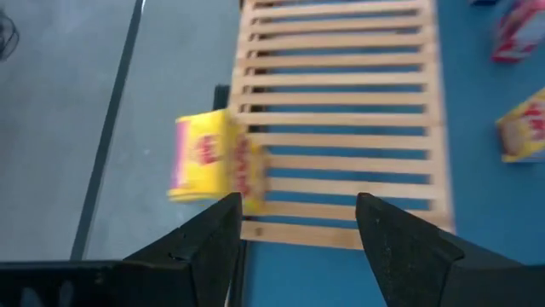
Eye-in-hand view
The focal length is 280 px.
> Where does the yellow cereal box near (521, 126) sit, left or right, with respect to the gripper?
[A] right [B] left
A
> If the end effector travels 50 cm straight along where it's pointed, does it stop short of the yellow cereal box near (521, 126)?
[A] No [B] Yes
A
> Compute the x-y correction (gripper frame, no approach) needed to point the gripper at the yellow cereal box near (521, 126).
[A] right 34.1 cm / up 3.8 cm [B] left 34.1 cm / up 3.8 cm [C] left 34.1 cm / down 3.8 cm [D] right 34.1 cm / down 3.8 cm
D
